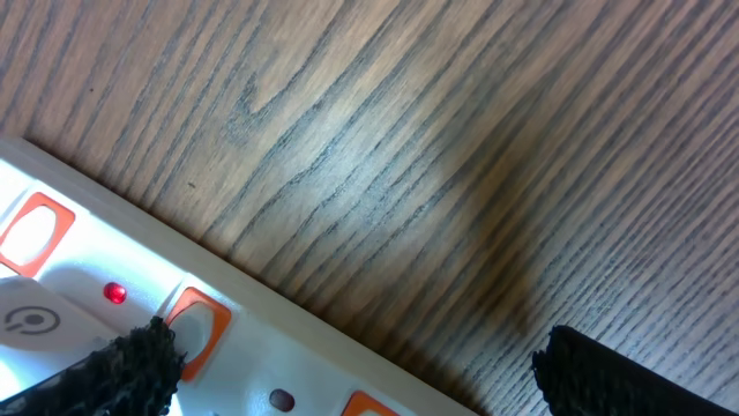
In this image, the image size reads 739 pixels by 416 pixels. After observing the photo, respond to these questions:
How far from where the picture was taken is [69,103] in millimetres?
127

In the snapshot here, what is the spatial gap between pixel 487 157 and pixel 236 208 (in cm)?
8.0

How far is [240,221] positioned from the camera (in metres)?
0.121

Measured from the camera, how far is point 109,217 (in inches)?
4.36

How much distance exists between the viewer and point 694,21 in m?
0.095

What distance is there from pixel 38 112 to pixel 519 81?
0.159 metres

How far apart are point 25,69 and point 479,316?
173mm

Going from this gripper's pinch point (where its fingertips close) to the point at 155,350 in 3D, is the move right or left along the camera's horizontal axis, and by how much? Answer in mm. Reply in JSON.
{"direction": "left", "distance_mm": 48}

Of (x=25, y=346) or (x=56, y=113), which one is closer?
(x=25, y=346)

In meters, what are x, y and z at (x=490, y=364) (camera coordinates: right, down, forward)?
(0.038, 0.048, 0.113)

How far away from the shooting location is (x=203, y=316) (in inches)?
4.04

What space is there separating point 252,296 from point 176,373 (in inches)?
1.06

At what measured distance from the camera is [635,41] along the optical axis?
9.8 centimetres

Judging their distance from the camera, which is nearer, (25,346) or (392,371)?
(25,346)

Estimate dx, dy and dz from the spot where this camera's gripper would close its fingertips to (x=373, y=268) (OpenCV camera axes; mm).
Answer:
(2, -16, 21)

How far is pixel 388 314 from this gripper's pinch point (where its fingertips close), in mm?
23

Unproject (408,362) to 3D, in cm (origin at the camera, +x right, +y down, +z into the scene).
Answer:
(1.3, 4.9, 11.7)

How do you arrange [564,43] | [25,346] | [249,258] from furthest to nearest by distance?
[249,258], [564,43], [25,346]

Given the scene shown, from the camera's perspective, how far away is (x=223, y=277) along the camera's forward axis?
0.111 m

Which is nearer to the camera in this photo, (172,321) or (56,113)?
(172,321)

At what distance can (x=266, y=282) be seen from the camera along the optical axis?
122 mm

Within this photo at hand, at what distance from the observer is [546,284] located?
108 millimetres

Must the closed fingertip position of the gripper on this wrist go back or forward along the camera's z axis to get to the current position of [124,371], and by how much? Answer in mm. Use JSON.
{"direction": "back", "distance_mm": 21}

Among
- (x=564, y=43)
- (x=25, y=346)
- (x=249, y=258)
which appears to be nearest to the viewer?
(x=25, y=346)

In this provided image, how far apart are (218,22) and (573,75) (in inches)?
4.16

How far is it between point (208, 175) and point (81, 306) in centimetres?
5.0

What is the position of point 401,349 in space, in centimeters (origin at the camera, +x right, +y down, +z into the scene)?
(1.1, 4.5, 11.7)
